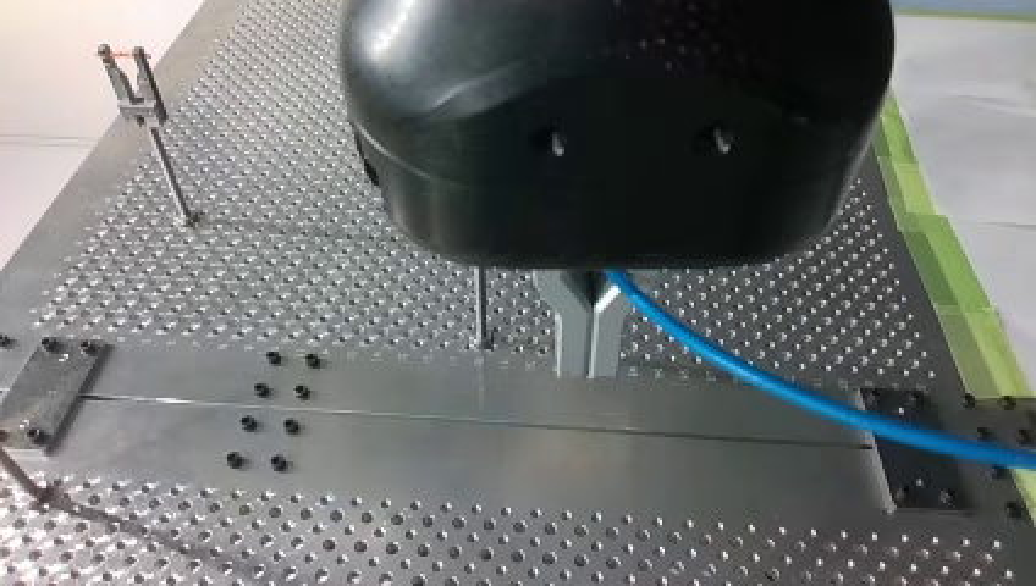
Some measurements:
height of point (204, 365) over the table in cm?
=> 0.0
